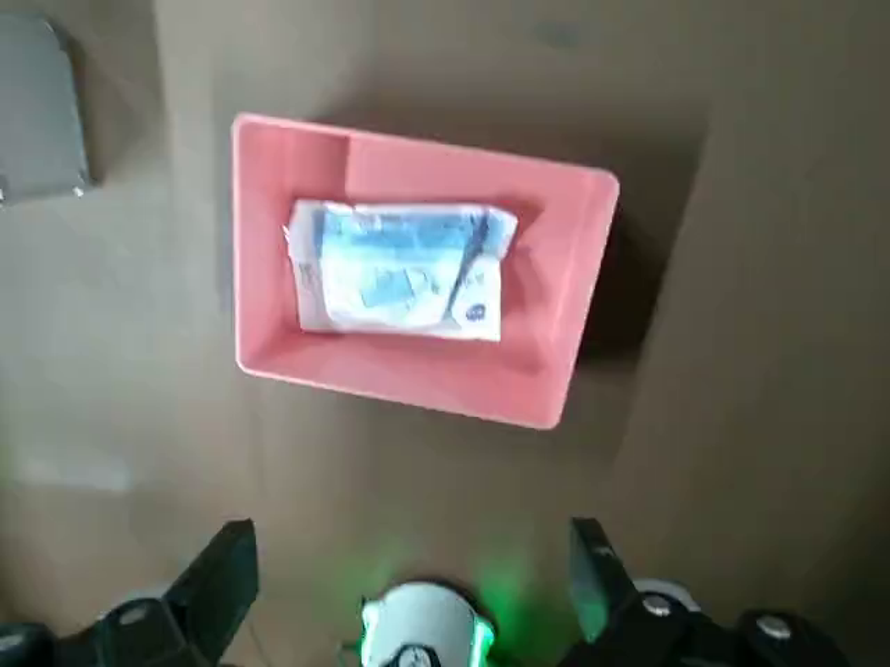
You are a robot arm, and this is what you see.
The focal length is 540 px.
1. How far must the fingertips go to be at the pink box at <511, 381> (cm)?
Roughly 43.4 centimetres.
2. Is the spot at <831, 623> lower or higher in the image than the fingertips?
Lower.
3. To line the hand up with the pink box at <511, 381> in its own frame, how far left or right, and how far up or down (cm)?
7.6 centimetres to the right / 4.4 centimetres down.
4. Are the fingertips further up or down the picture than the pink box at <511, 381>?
Down.
